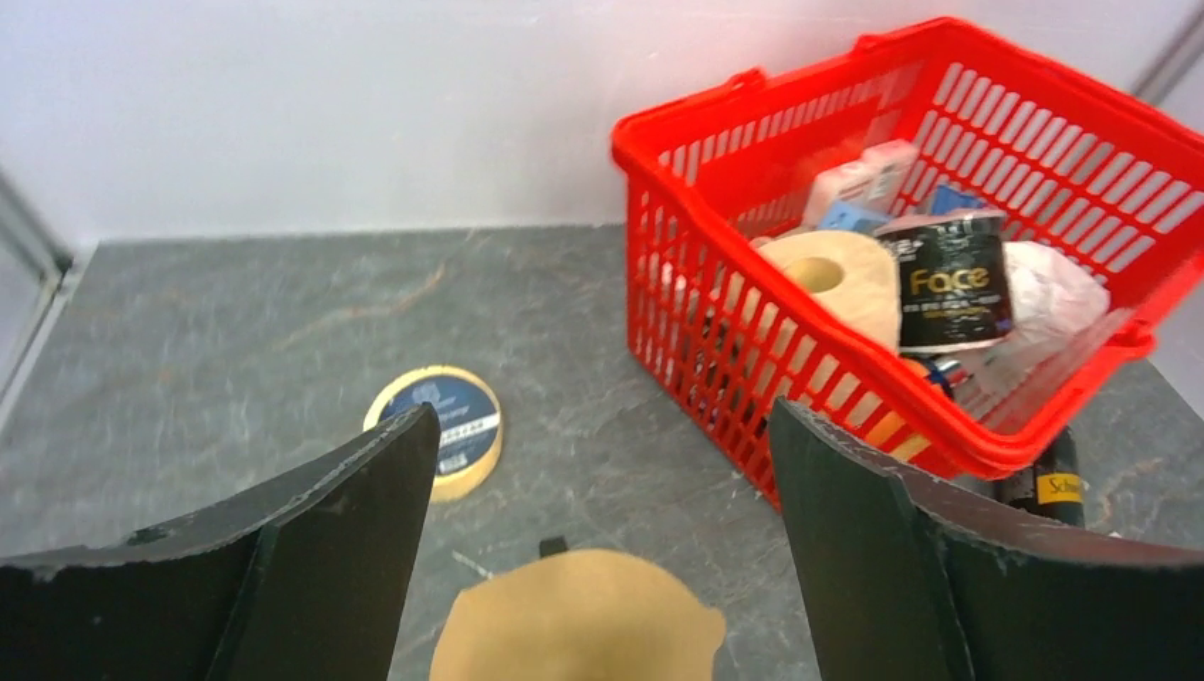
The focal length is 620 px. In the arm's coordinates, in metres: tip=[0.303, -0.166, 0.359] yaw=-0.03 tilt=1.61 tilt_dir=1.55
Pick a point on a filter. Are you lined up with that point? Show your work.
Filter: at (574, 623)
Where the gripper would land if lowered vertically: (567, 645)
Error right in the image ≈ 0.003 m
Error up in the image ≈ 0.007 m
Image right, in the arm's axes = (cos(yaw), sin(yaw)) = (cos(-0.03), sin(-0.03)) = (1.000, -0.030)
Image up, in the arm's axes = (-sin(yaw), cos(yaw)) = (0.030, 1.000)
Move = error right × image right + error up × image up = 0.003 × (1.000, -0.030) + 0.007 × (0.030, 1.000) = (0.003, 0.007) m
New position = tip + move = (0.303, -0.166) + (0.003, 0.007) = (0.306, -0.159) m
Length of the move = √(0.003² + 0.007²) = 0.008 m
Lined up (within 0.02 m)? 0.008 < 0.02, so yes
